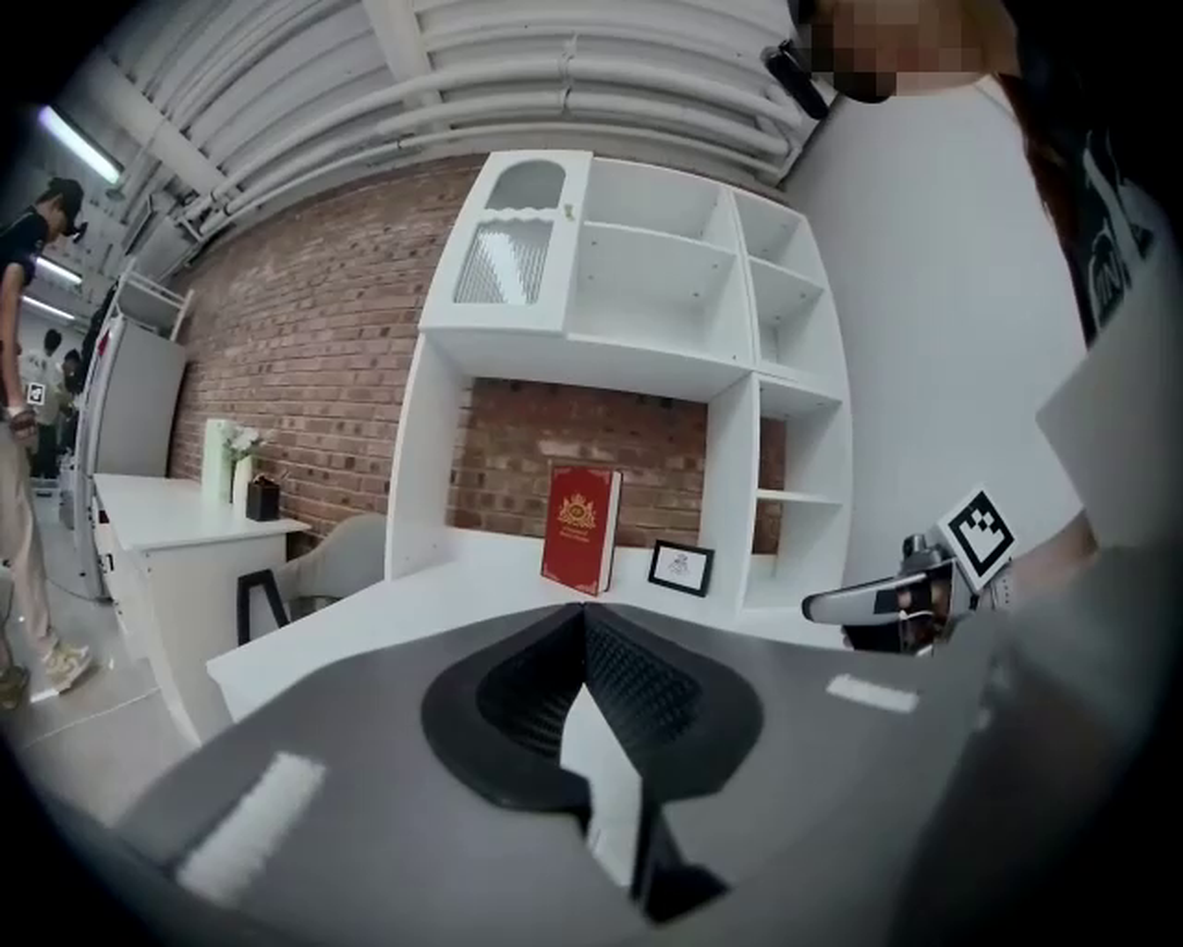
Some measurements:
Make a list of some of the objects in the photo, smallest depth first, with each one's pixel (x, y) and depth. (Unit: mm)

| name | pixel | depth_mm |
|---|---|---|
| white shelf cabinet | [557, 267] | 497 |
| white side cabinet | [507, 261] | 507 |
| red book | [583, 513] | 611 |

